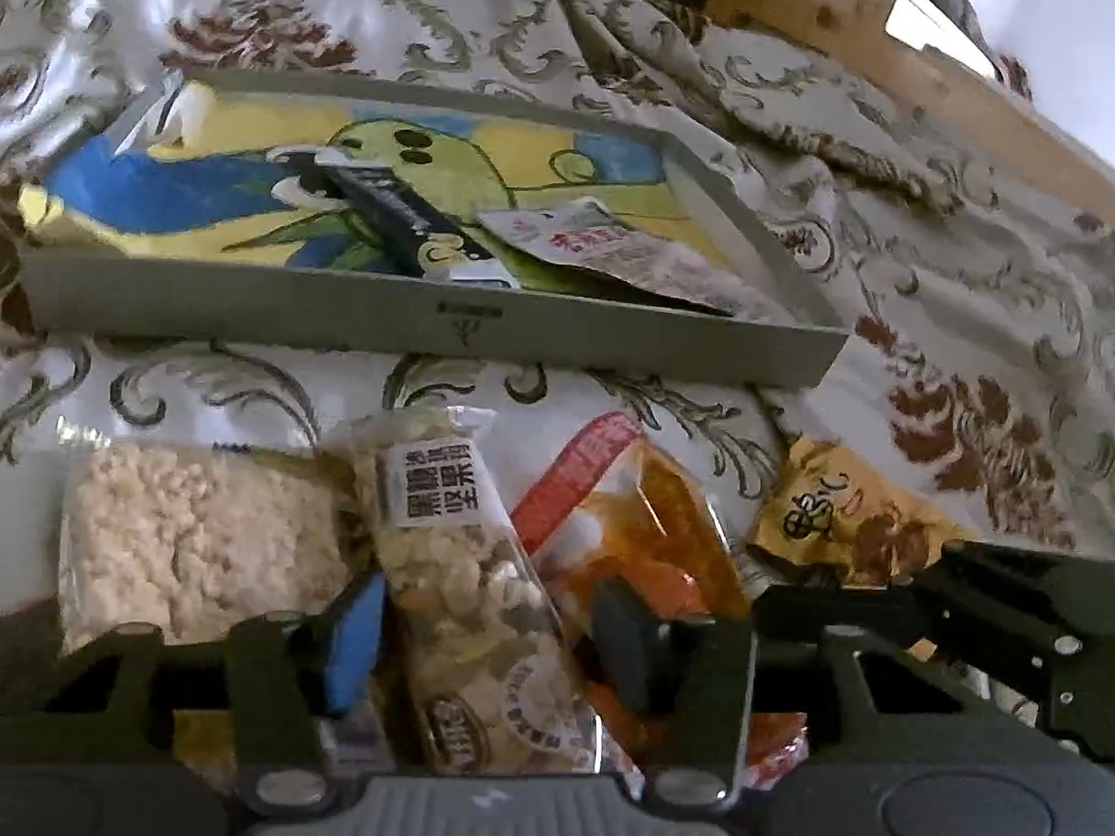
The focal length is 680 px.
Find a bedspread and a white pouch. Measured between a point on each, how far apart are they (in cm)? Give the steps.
Bedspread: pixel (27, 2), depth: about 32.4 cm
White pouch: pixel (622, 258), depth: about 33.0 cm
Gap in the image plane: about 45.0 cm
Depth gap = 33.0 - 32.4 = 0.6 cm
Distance = sqrt(gap in the image plane^2 + depth gap^2) = sqrt(45.0^2 + 0.6^2) = 45.0 cm
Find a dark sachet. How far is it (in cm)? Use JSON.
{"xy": [402, 217], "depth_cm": 31.2}
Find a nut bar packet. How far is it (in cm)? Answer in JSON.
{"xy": [475, 615], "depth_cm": 14.9}
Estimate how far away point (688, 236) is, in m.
0.40
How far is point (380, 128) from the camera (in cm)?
40.8
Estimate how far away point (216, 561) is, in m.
0.15
